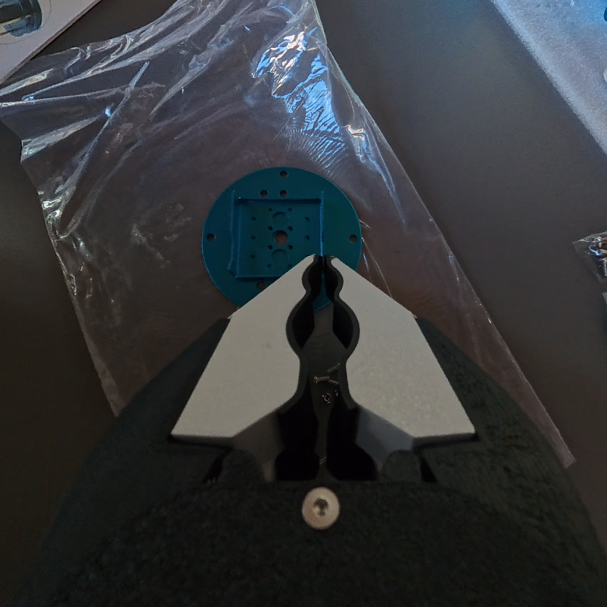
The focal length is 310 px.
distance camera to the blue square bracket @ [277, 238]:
6.3in
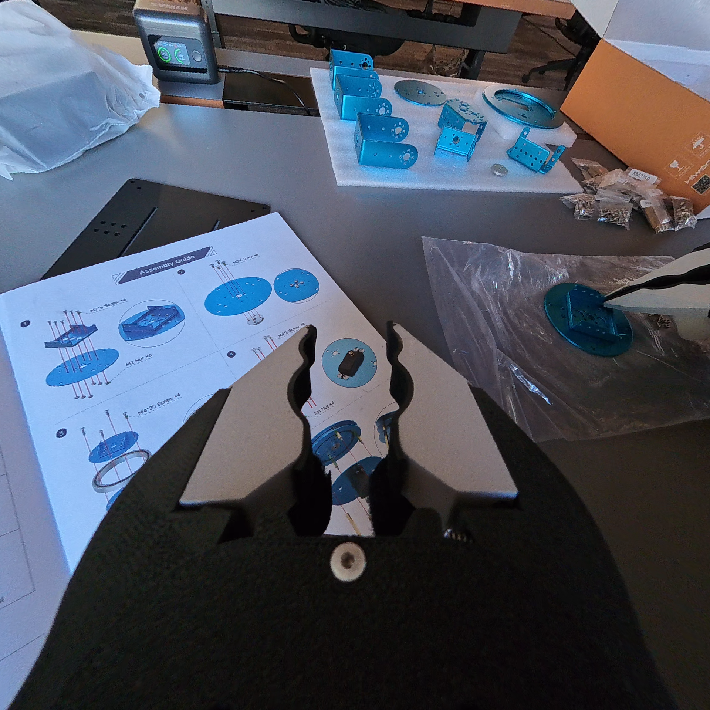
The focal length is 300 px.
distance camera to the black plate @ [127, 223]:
9.8in
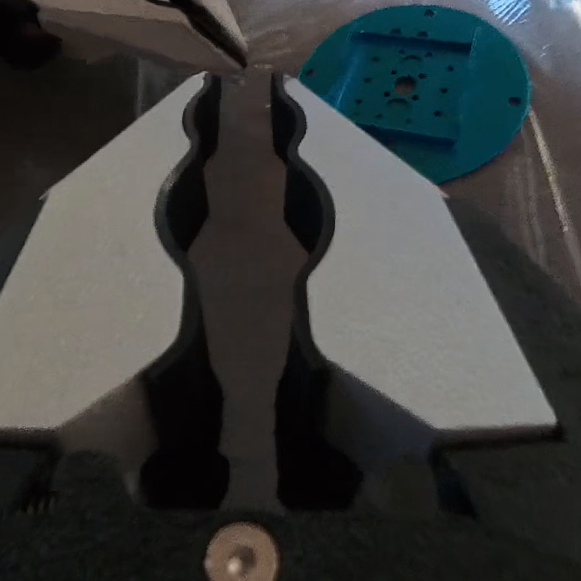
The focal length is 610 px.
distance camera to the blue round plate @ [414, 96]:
8.0in
